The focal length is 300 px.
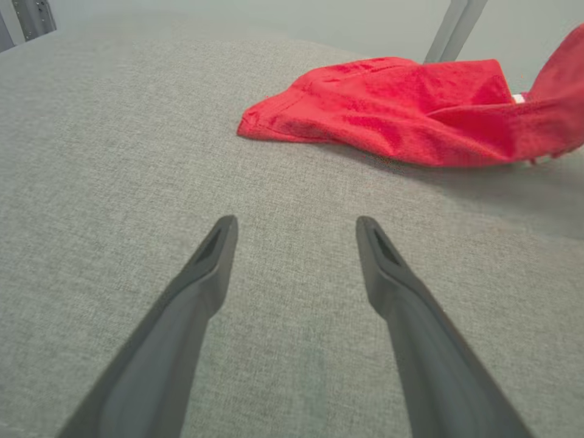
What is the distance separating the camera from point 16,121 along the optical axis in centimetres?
17.8

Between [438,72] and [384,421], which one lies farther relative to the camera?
[438,72]

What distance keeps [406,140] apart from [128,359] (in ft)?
0.648

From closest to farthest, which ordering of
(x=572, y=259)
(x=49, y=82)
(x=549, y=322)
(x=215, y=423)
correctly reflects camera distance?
(x=215, y=423)
(x=549, y=322)
(x=572, y=259)
(x=49, y=82)

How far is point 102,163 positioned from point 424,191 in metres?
0.201

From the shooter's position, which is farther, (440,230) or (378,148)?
(378,148)

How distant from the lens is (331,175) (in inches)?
7.65

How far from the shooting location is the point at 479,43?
621 mm

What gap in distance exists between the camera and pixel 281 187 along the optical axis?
0.181m

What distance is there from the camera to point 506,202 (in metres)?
0.208

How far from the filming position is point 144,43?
10.87 inches

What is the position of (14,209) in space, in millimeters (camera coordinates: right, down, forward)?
(-140, -5, 144)

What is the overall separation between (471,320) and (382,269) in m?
0.098

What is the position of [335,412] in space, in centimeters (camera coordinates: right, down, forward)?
(1.8, 7.8, 12.2)

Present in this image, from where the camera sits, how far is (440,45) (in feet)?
2.094

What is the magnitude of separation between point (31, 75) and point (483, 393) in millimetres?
318

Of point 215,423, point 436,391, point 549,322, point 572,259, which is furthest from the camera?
point 572,259

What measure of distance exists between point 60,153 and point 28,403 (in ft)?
0.423

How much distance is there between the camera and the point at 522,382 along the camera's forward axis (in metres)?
0.138

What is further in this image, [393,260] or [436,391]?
[393,260]

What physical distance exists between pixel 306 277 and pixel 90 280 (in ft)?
0.326

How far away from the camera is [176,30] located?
1.019 feet

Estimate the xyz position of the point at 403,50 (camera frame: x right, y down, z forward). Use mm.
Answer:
(252, -381, 659)
